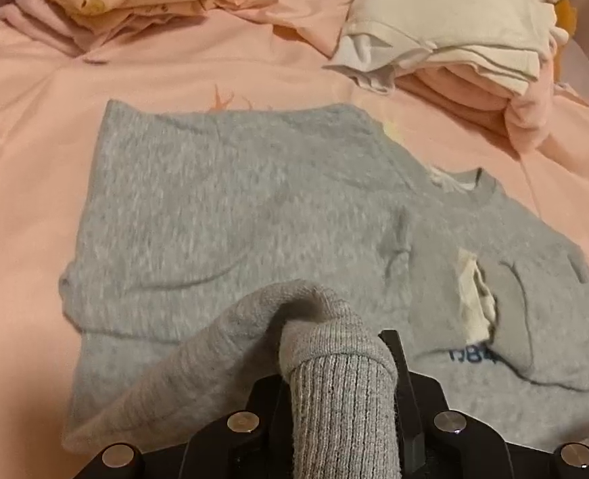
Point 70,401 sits 15.7 cm from the camera.
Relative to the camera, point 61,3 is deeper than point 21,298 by 9.0 cm.
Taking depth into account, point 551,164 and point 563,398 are 40.5 cm apart.
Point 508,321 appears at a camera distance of 26.5 cm.
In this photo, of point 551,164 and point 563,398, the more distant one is point 551,164.
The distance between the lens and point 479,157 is 44.2 cm.
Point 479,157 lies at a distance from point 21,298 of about 45.9 cm.
